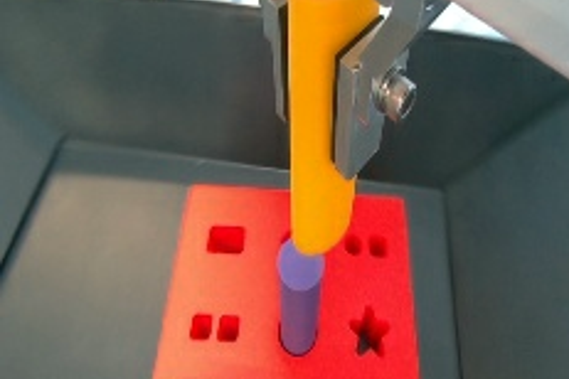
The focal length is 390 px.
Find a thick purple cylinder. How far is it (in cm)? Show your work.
Location: (301, 274)
Edge pixels: (281, 296), (317, 300)
Span in the image = √((317 - 281)² + (300 - 296)²) = 36 px
True span ≈ 2.6 cm
Distance from the camera = focal length × true span / span in the image = 390 × 2.6 / 36 = 28.2 cm
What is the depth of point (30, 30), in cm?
40.3
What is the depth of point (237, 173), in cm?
48.4
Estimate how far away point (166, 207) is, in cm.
46.0
